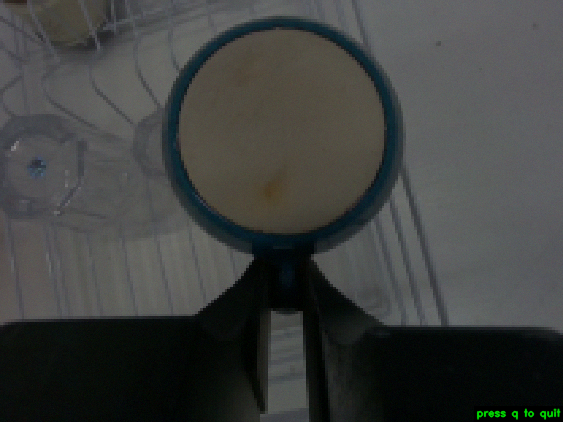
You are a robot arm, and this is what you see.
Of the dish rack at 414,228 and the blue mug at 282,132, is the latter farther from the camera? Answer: no
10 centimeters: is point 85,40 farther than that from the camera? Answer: yes
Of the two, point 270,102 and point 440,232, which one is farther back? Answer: The farther one is point 440,232.
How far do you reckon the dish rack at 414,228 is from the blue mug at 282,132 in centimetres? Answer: Around 20.9 centimeters, point to point.
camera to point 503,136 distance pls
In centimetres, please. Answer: Approximately 27.5 centimeters.
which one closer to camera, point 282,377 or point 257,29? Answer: Looks like point 257,29.
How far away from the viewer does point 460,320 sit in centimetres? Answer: About 26.8 centimeters from the camera.
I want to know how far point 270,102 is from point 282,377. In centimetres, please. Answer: That's roughly 24.8 centimeters.
